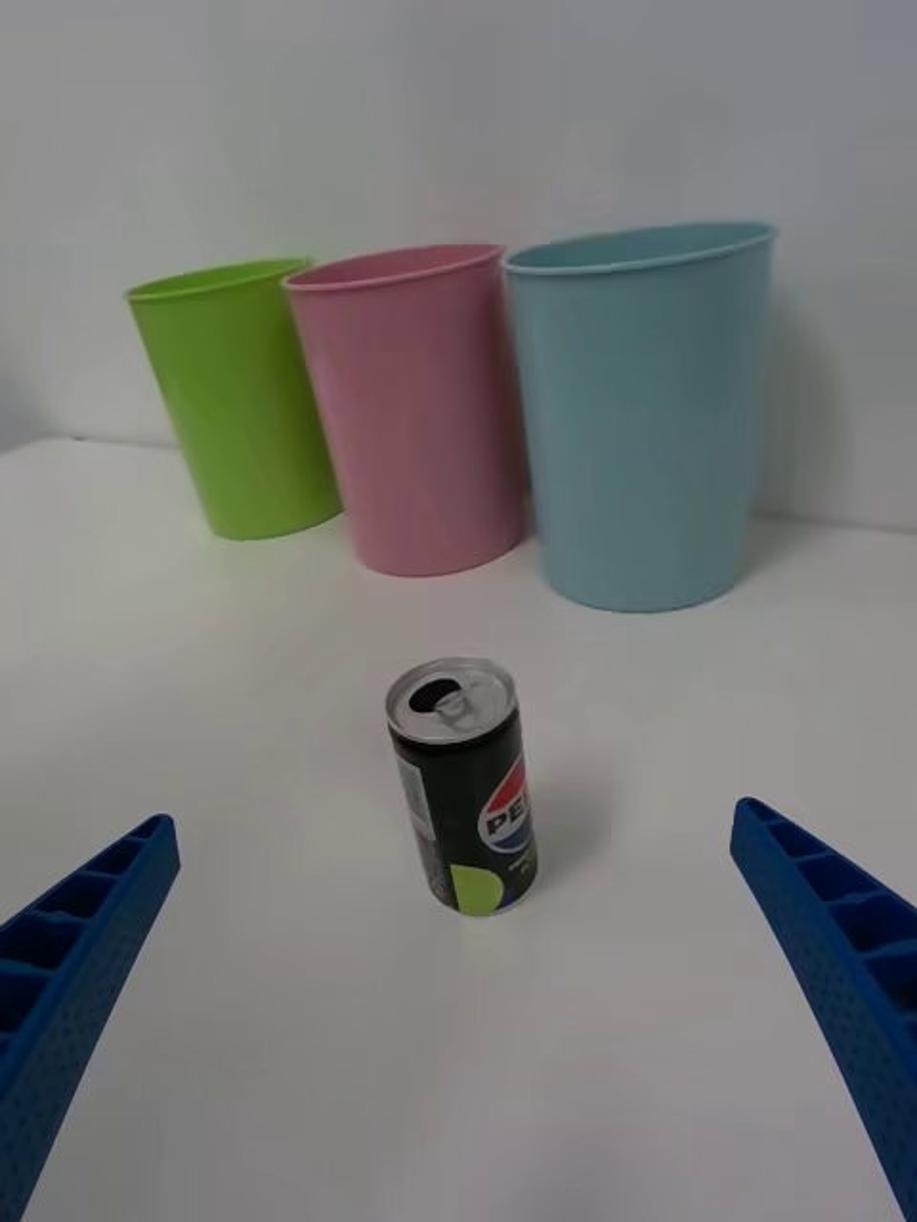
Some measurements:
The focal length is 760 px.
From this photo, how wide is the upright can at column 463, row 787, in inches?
2.0 inches.
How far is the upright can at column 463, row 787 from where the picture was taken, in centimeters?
28.5 centimeters.
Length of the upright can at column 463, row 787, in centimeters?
11.3 centimeters.
